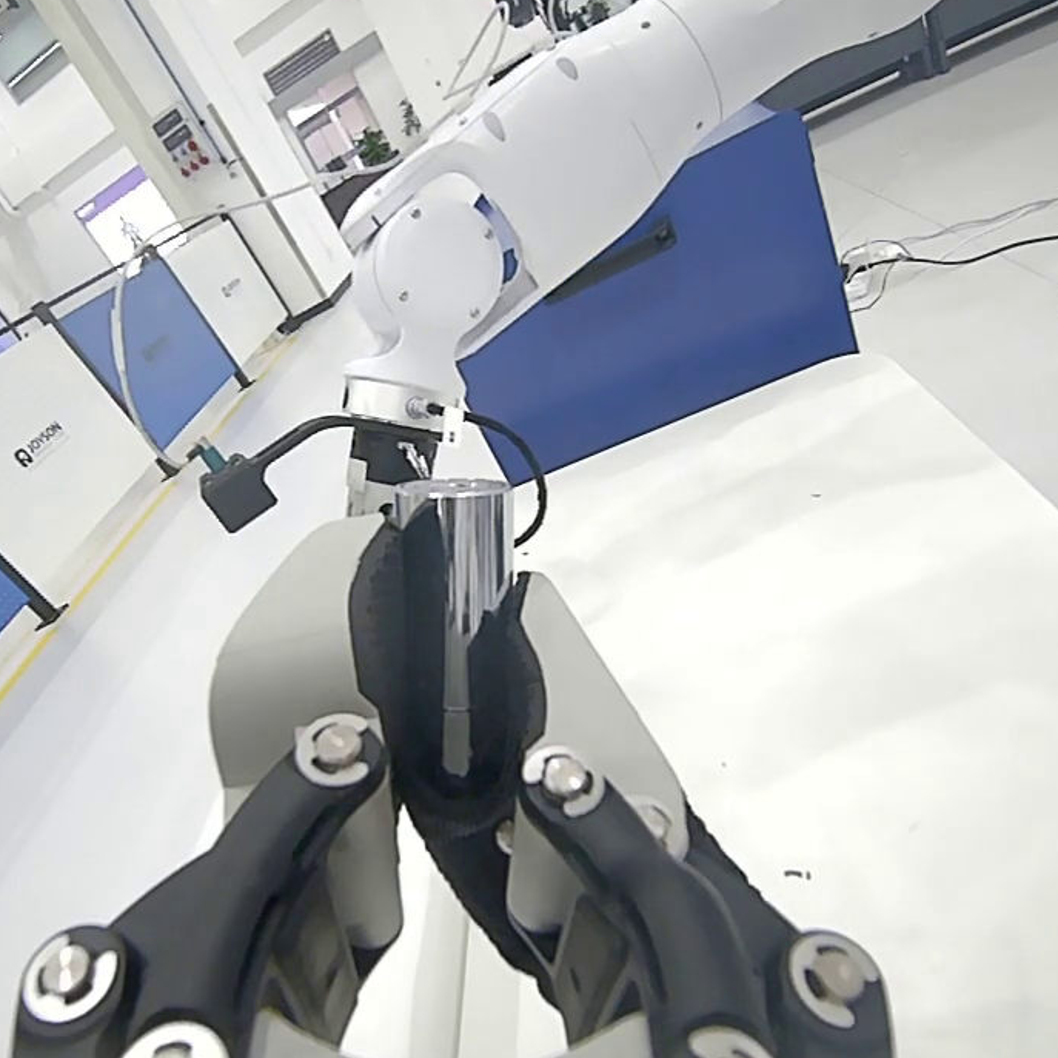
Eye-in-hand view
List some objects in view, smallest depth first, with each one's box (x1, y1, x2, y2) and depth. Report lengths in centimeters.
blue partition panel: [462, 108, 856, 471]; 72.4 cm
blue partition panel: [59, 259, 236, 448]; 499.0 cm
white partition panel: [163, 222, 288, 367]; 567.6 cm

